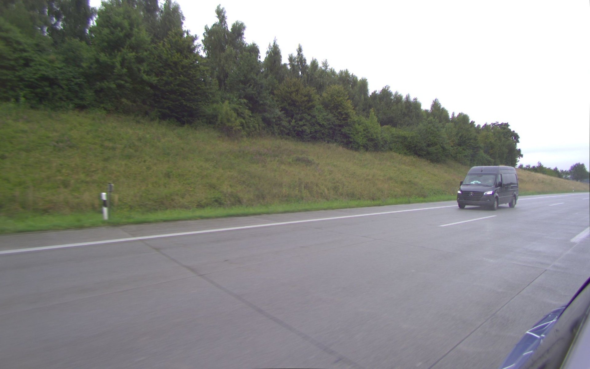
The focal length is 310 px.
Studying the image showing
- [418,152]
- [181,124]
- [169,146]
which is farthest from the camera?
[418,152]

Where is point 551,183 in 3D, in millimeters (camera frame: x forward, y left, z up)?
(78863, -67299, -493)

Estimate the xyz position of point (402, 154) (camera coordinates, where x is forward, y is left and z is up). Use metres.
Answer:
(45.82, -16.69, 3.88)

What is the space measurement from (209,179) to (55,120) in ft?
33.6

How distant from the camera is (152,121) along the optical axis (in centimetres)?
2415

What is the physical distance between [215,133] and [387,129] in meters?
33.6

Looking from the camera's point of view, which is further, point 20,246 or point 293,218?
point 293,218

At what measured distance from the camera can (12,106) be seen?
18067mm

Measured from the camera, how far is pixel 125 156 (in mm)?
17762

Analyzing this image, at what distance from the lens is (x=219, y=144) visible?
25192 mm

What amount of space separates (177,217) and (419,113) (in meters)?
71.9

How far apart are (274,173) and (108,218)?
13407 millimetres

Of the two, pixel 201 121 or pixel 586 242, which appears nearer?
pixel 586 242

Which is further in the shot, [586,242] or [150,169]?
[150,169]

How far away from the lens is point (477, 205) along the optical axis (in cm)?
1765

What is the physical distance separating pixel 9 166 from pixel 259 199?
457 inches

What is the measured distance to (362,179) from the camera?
27.8 m

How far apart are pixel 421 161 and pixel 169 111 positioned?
37.1 m

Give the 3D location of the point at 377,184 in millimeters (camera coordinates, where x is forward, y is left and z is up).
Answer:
(28530, -8078, -264)

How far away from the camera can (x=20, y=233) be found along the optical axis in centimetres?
851

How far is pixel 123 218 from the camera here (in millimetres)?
10608

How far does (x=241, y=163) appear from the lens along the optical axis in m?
21.6

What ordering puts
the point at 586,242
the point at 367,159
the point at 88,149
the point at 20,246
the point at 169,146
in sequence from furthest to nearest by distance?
the point at 367,159
the point at 169,146
the point at 88,149
the point at 586,242
the point at 20,246
